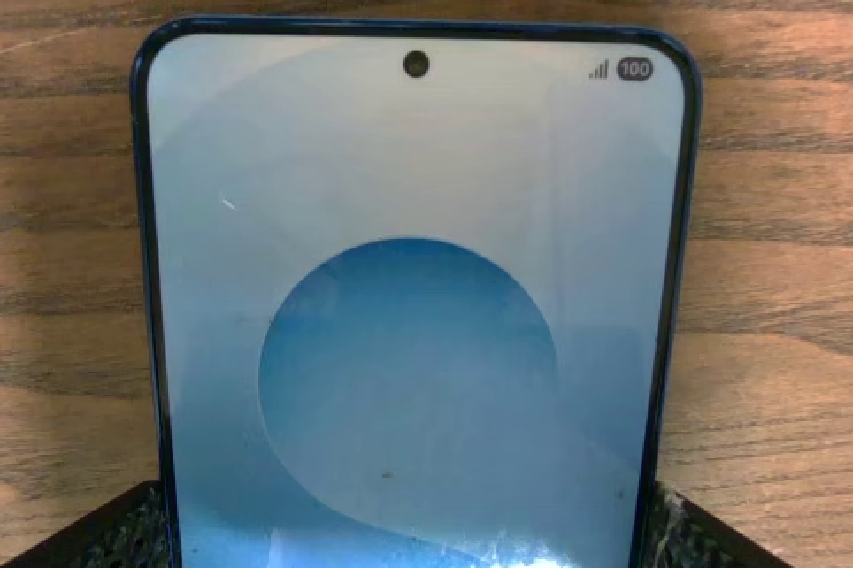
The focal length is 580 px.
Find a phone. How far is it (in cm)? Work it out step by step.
Pixel: (416, 176)
Opposite edges: (151, 327), (673, 327)
Size in pixels = 673 - 151 = 522 px
True size: about 7.4 cm
Depth = focal length * true size / size in pixels = 580 * 7.4 / 522 = 8.2 cm
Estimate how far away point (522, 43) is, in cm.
7.2
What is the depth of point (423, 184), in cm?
7.6
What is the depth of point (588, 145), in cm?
7.5
